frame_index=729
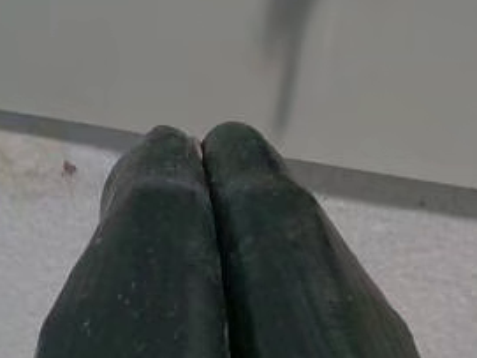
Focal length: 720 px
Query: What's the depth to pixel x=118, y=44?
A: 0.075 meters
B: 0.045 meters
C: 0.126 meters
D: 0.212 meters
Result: D
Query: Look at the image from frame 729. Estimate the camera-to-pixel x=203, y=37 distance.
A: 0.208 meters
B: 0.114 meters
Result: A
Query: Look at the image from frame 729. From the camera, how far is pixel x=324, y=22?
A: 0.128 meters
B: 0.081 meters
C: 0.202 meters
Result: C
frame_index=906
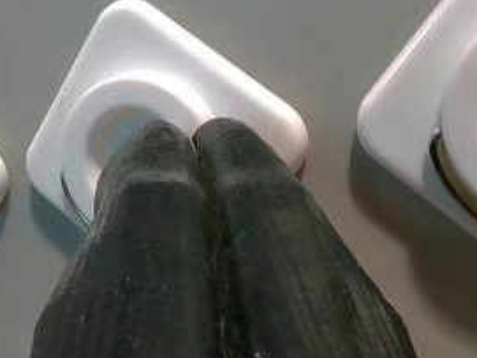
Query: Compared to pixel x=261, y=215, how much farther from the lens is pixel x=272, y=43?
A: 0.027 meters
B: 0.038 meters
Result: A
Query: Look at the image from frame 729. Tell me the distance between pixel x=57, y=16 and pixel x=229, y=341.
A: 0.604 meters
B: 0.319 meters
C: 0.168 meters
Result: C
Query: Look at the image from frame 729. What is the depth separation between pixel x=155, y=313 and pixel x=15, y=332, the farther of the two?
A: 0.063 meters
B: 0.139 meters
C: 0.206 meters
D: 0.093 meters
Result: C
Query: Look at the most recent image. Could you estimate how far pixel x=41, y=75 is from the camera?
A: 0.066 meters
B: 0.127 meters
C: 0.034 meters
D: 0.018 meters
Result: B
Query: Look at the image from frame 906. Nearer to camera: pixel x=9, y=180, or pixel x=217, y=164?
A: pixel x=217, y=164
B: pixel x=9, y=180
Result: A
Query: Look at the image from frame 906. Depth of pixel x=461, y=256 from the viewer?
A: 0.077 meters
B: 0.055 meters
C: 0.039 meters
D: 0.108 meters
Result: D
